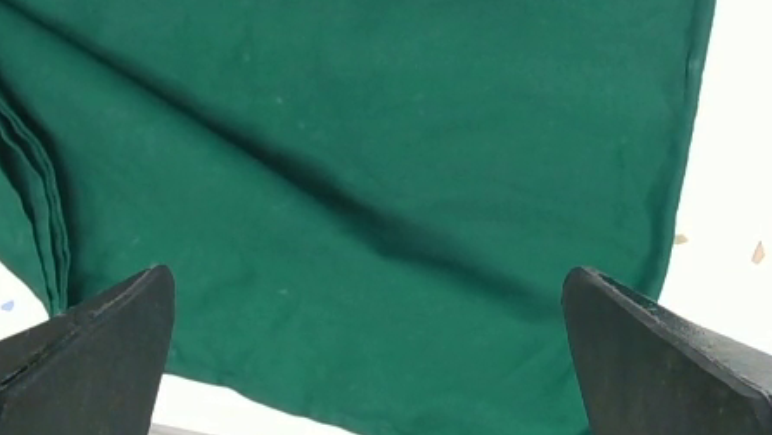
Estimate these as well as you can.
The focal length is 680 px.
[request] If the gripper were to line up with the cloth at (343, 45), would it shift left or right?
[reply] left
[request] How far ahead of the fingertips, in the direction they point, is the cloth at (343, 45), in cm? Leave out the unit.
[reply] 14.2
